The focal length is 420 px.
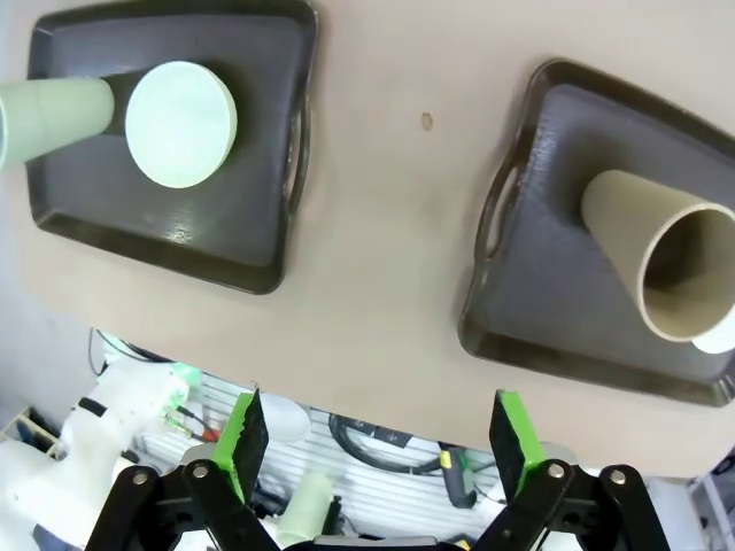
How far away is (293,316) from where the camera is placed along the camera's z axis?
1.480 ft

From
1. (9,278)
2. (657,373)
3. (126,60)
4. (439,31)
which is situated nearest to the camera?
(439,31)

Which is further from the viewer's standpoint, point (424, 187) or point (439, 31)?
point (424, 187)

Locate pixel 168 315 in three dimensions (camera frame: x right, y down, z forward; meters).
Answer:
(-0.254, 0.039, 0.487)

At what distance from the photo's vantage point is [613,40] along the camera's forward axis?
27.0 cm

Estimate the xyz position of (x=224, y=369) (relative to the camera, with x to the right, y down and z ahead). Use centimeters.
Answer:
(-18.5, 10.9, 50.8)

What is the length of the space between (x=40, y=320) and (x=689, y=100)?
2.669m

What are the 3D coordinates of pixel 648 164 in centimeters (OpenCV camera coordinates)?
(25.3, -10.8, 30.7)

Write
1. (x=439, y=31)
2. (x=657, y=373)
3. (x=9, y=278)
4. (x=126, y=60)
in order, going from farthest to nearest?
(x=9, y=278) → (x=657, y=373) → (x=126, y=60) → (x=439, y=31)

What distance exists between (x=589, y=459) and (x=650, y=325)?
36.6 centimetres

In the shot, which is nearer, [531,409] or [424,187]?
[424,187]

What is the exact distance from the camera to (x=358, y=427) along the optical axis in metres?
0.691

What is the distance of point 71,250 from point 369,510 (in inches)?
30.61

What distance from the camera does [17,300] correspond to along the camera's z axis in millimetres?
1807

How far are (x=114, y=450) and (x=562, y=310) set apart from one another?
67.7cm

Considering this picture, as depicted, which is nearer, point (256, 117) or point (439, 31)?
point (439, 31)

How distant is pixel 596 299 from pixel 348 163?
0.275 metres

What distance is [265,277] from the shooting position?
0.420m

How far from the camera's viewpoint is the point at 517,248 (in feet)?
1.205

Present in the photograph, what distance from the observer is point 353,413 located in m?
0.500

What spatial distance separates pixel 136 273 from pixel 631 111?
0.567 meters

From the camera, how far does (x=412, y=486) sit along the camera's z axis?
768 mm

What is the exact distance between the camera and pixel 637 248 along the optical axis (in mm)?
201
